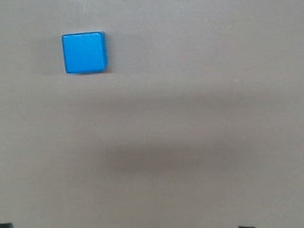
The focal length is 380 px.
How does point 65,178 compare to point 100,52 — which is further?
point 65,178

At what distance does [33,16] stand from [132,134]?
216 millimetres

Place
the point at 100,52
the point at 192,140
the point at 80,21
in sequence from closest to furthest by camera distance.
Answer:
the point at 100,52 → the point at 80,21 → the point at 192,140

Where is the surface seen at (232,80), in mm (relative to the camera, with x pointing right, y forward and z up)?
(114, 538, 48)

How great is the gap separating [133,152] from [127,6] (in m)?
0.209

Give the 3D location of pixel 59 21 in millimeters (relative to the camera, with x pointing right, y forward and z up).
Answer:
(-128, 516, 128)

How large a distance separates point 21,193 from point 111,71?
23.1cm

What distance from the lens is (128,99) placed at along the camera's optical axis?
1.779ft

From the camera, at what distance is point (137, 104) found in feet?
1.785

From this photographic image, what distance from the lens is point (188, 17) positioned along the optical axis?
516 millimetres

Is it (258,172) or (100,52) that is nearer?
(100,52)

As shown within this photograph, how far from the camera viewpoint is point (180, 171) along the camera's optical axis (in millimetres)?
569

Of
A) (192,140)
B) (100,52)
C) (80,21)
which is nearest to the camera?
(100,52)

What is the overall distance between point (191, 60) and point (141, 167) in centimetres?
17.4

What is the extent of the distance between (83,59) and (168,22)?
128mm

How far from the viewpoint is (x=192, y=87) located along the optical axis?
1.769 feet

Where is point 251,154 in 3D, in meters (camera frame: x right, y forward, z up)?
(0.148, 0.563, -0.059)

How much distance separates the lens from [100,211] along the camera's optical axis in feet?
1.910

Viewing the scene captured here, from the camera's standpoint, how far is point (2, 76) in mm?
533

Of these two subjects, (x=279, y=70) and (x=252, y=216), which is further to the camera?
(x=252, y=216)

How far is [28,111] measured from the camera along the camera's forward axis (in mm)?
545

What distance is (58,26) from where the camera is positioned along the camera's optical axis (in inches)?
20.38

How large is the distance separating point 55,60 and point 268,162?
345 mm
